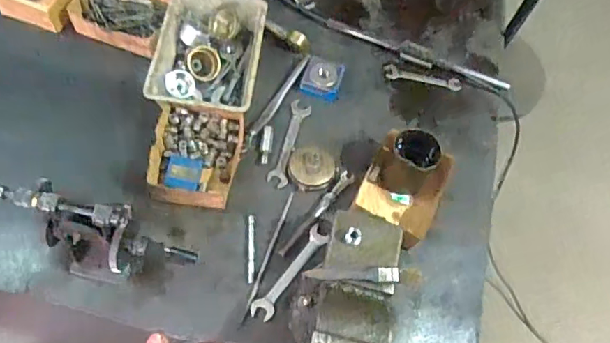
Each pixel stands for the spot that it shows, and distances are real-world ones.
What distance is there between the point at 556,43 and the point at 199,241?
2.016 metres

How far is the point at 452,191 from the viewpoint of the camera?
34.04 inches

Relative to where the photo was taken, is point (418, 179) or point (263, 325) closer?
point (263, 325)

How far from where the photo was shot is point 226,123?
0.872m

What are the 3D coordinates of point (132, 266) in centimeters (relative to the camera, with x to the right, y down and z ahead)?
(-26.2, 14.5, 78.1)

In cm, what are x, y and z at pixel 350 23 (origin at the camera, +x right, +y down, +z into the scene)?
(9.3, -30.8, 106.5)

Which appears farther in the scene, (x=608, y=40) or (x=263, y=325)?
(x=608, y=40)

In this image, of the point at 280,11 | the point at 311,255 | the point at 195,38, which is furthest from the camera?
the point at 280,11

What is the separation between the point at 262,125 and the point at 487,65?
0.488 metres

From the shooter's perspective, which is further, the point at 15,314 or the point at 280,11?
the point at 15,314

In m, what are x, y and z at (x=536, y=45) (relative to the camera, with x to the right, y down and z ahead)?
(1.037, -0.565, 2.300)

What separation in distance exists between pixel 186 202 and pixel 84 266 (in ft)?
0.572

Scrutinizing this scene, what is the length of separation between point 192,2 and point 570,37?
72.53 inches

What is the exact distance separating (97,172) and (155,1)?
370mm

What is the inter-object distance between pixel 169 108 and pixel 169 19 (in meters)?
0.180

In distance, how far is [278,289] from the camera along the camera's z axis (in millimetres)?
777

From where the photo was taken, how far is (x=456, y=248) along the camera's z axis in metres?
0.845

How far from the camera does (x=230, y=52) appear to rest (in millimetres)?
964

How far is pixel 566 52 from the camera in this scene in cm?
221.0

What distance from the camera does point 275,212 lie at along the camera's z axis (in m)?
0.838

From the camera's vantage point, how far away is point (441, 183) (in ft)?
2.829

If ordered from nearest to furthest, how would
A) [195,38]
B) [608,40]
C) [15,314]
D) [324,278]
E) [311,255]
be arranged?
[324,278] → [311,255] → [195,38] → [15,314] → [608,40]

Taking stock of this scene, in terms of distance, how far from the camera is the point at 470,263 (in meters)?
0.838
